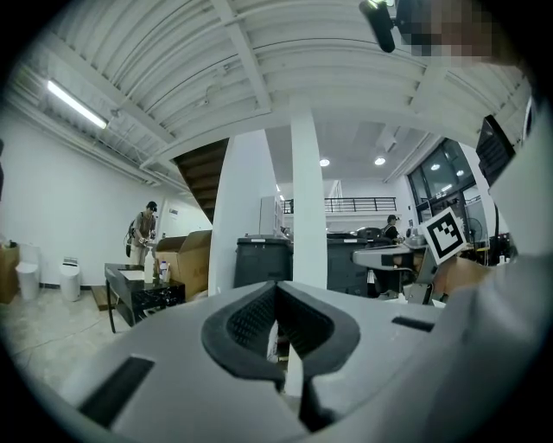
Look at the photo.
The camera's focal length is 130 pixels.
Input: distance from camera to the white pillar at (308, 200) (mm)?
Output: 883 mm.
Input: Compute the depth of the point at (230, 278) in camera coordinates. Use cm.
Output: 139.7 cm.
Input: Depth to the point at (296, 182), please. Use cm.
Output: 93.7 cm.
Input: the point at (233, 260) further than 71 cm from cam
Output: Yes.
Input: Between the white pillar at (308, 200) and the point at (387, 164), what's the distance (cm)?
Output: 724.3 cm.
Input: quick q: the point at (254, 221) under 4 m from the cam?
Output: Yes.
